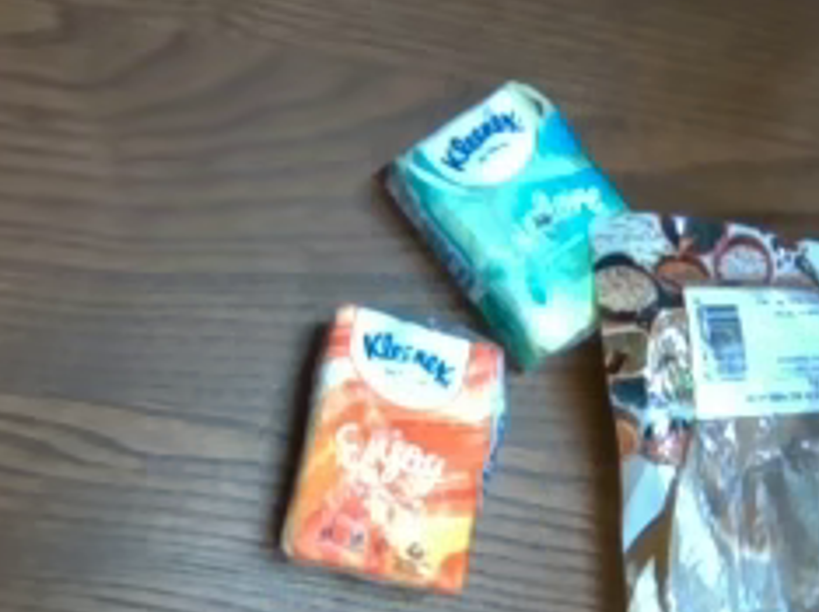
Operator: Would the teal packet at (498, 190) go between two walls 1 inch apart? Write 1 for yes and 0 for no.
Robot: 0
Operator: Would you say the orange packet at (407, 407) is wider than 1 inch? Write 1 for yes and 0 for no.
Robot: 1
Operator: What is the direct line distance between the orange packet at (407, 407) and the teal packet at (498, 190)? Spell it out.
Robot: Three inches.
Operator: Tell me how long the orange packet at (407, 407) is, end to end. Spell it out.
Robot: Three inches.
